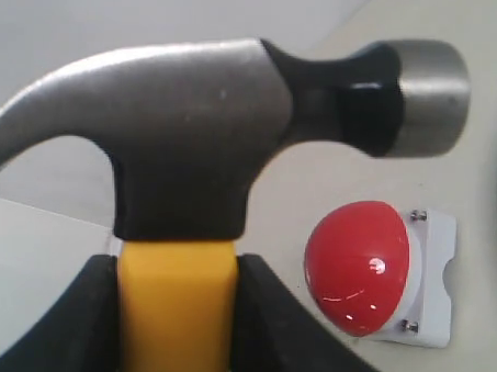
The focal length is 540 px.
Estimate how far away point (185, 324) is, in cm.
9.5
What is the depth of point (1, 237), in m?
1.756
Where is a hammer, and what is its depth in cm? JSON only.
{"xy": [190, 120], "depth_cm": 8.6}
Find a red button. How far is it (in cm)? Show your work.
Pixel: (356, 266)
Endpoints: (357, 202), (357, 335)
Size in the image = 335 - 202 = 133 px
True size ≈ 8.7 cm
Distance = focal length * true size / size in the image = 540 * 8.7 / 133 = 35.3 cm
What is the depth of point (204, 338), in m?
0.096
